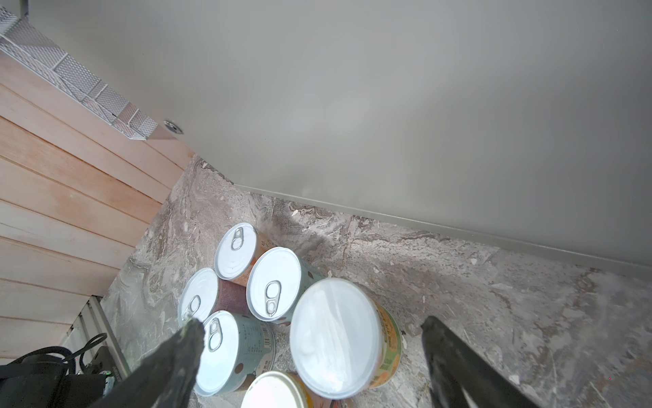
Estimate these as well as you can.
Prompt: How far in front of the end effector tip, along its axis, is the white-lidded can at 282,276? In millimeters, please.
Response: 127 millimeters

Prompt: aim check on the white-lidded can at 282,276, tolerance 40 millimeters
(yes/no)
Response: no

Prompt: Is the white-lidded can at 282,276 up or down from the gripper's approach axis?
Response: down

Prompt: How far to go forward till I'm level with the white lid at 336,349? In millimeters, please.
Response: 40 millimeters

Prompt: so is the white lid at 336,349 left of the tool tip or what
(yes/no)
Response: no

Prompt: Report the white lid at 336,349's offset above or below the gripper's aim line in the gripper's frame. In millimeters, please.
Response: 78 millimeters down

